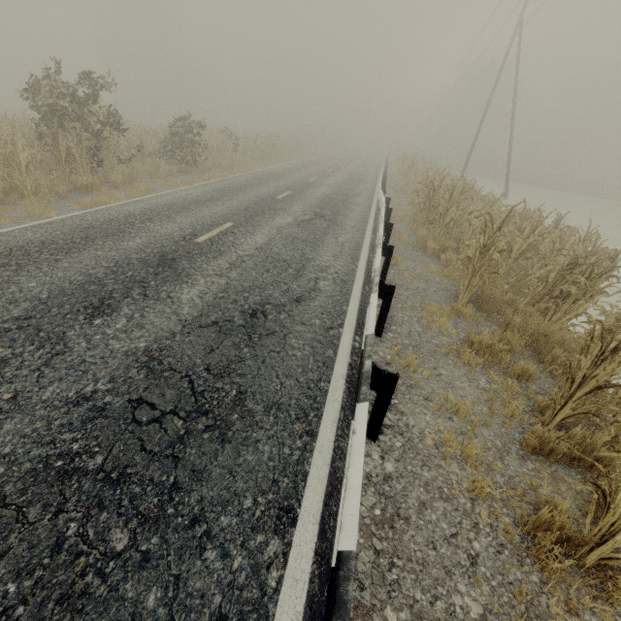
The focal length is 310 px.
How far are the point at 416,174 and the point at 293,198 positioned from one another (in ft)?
32.4

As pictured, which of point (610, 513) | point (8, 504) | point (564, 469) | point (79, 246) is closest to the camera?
point (8, 504)

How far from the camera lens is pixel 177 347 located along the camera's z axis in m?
3.77

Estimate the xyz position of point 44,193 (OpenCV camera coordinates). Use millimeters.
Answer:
(-7948, -3489, 9266)

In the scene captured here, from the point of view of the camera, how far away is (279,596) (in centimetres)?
199

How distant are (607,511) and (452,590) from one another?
131 centimetres

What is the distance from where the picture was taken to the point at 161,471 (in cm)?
250

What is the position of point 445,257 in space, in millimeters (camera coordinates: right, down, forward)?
(3692, -1442, 8469)

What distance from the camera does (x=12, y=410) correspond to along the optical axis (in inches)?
108

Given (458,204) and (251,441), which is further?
(458,204)

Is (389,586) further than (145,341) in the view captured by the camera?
No

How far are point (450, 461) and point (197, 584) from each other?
2.49 metres

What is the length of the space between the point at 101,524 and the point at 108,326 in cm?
245

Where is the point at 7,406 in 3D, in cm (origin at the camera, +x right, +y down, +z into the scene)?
(-271, 85, 277)

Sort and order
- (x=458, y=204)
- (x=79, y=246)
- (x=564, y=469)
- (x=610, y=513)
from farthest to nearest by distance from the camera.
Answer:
1. (x=458, y=204)
2. (x=79, y=246)
3. (x=564, y=469)
4. (x=610, y=513)

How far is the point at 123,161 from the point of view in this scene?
39.3 feet

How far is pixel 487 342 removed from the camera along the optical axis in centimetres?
486

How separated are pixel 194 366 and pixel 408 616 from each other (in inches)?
112

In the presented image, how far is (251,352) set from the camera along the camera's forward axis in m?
3.92

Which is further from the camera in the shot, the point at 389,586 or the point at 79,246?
the point at 79,246

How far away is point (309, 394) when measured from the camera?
138 inches
